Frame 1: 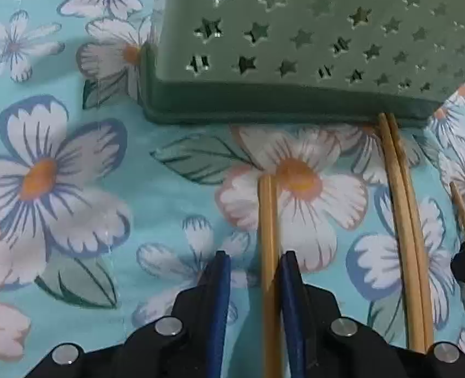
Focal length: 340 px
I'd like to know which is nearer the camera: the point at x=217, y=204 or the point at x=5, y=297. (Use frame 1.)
The point at x=5, y=297
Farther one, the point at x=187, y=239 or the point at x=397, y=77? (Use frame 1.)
The point at x=397, y=77
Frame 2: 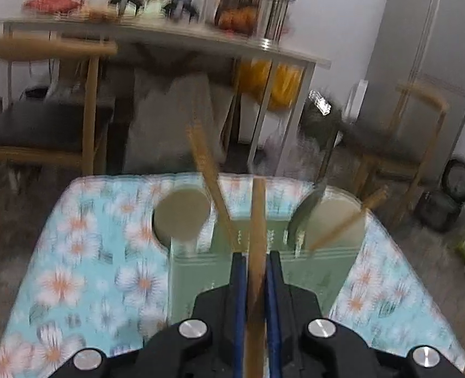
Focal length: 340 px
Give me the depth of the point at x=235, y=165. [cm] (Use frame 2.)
179.5 centimetres
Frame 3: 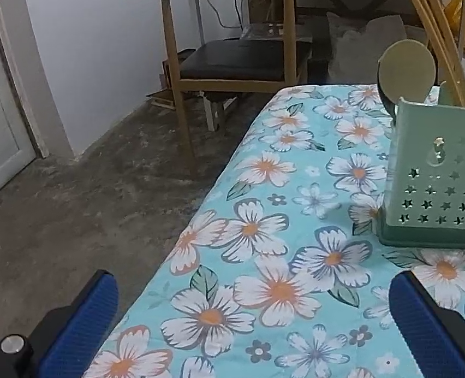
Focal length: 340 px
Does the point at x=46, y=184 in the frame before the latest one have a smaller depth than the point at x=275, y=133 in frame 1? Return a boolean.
False
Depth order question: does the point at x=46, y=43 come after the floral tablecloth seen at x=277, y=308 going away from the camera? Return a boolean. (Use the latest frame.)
True
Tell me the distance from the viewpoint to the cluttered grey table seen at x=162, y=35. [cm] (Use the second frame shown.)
93.8 centimetres
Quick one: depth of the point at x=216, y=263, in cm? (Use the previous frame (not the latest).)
26.5 centimetres
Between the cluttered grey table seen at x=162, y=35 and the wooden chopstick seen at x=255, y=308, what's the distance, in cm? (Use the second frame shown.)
100.2 centimetres
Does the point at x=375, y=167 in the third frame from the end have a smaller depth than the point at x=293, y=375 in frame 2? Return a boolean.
False
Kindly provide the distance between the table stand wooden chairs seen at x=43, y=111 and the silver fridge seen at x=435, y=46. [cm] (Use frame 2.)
208.3 centimetres
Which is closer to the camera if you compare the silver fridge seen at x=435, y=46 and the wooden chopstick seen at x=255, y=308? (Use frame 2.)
The wooden chopstick
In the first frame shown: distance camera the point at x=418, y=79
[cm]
15.0 centimetres
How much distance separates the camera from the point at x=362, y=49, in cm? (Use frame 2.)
223.1 centimetres
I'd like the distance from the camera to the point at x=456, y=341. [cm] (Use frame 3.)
6.6 centimetres
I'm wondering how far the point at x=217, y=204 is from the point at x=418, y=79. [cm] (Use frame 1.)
12.3 centimetres
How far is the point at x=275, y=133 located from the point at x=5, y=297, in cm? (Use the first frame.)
12.4 centimetres
